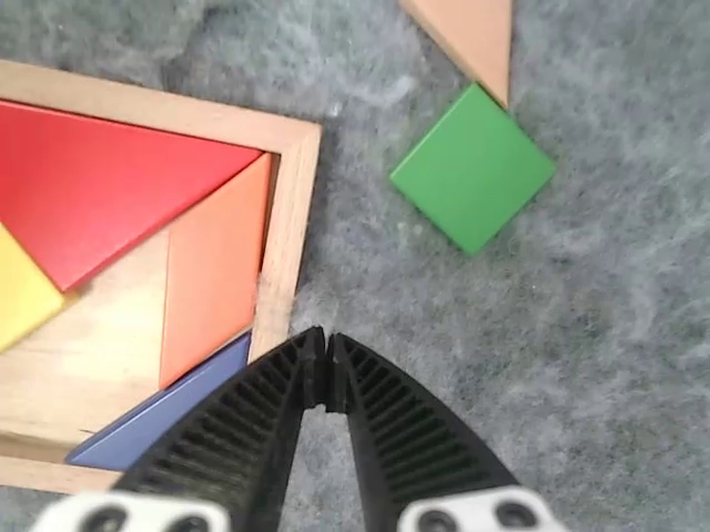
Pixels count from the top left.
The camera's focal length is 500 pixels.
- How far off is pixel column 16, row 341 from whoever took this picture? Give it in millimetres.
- Roughly 146 millimetres from the viewpoint.
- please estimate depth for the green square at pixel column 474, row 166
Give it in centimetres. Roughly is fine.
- It's roughly 15 centimetres from the lens.
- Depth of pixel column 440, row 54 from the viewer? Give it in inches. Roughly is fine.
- Pixel column 440, row 54 sits about 6 inches away.
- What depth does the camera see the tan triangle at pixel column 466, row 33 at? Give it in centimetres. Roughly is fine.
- Roughly 14 centimetres from the viewpoint.
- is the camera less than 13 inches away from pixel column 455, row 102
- yes
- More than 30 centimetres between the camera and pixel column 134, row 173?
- no
